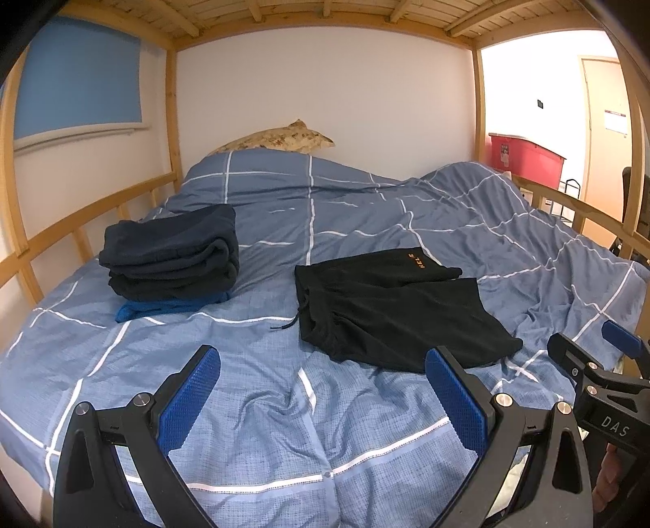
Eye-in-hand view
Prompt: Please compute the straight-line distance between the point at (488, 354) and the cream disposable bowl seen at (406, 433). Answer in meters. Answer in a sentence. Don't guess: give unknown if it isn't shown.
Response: unknown

Prompt: Locate the black shorts with one point. Don't guess: give unknown if it isn't shown.
Response: (390, 308)

Prompt: Locate the patterned pillow and estimate the distance from the camera (meters). Don't guess: give unknown if it isn't shown.
Response: (280, 136), 0.964 m

Prompt: does the bed seen at (259, 406) exceed 0.18 m in distance from the camera
Don't guess: give unknown if it isn't shown.
Response: Yes.

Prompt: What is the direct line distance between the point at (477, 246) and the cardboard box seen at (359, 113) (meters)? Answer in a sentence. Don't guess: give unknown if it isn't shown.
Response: unknown

Prompt: Is there a drawstring in this image?
Response: Yes.

